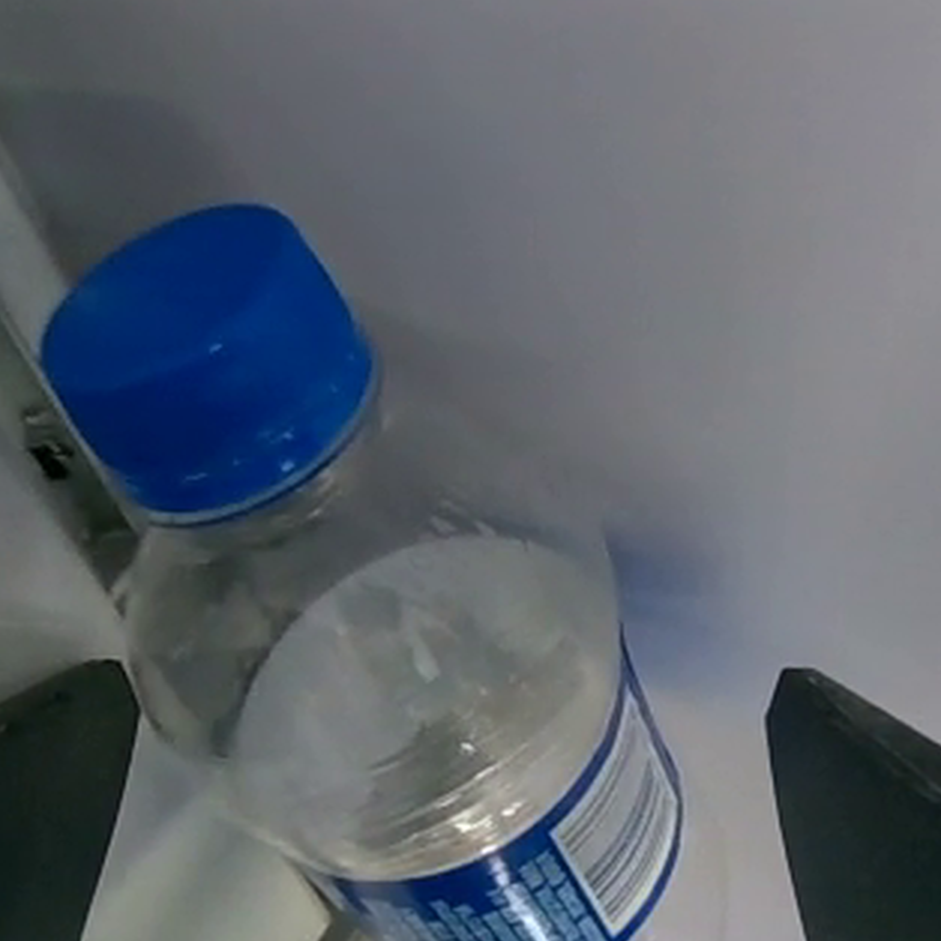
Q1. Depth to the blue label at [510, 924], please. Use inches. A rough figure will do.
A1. It's 6 in away.

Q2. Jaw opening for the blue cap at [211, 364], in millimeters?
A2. About 29 mm, judging by the image.

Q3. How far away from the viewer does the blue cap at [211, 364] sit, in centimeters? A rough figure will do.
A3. The camera is 11 cm from the blue cap at [211, 364].

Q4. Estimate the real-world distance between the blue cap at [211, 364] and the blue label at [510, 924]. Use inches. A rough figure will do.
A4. Best guess: 3 in.

